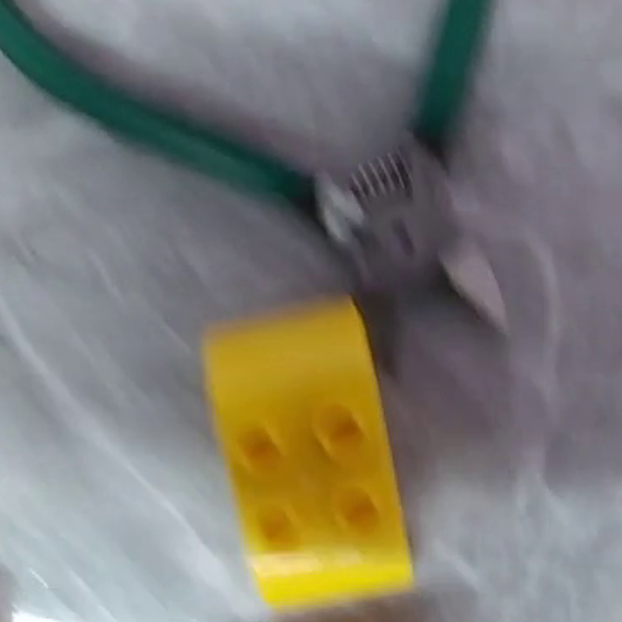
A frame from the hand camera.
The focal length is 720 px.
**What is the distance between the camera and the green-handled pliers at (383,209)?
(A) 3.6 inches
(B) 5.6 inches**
(B) 5.6 inches

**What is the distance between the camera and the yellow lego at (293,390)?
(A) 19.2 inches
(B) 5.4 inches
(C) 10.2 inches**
(B) 5.4 inches

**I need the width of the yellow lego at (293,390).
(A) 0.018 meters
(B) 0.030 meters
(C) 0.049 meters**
(B) 0.030 meters

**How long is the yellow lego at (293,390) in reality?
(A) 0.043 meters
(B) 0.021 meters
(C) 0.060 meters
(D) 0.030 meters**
(C) 0.060 meters

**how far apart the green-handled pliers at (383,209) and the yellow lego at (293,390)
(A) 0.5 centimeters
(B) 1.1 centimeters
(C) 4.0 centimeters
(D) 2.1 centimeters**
(C) 4.0 centimeters

